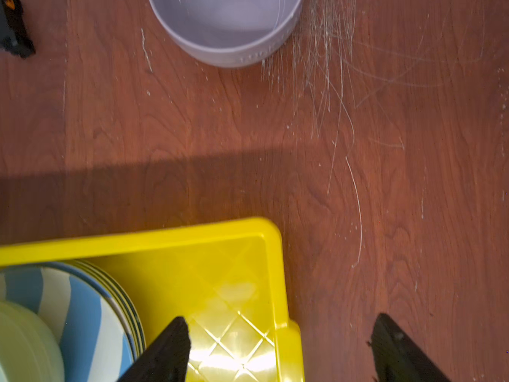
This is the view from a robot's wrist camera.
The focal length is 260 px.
### Can you confirm the blue-white striped plate at (x=80, y=317) lies to the right of the end effector?
no

### Horizontal alignment with the yellow plastic bin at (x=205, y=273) requires moving which way, left or right? Tell me briefly.
Confirmed: left.

### Depth to the blue-white striped plate at (x=80, y=317), please. Tell me briefly.
24.4 centimeters from the camera.

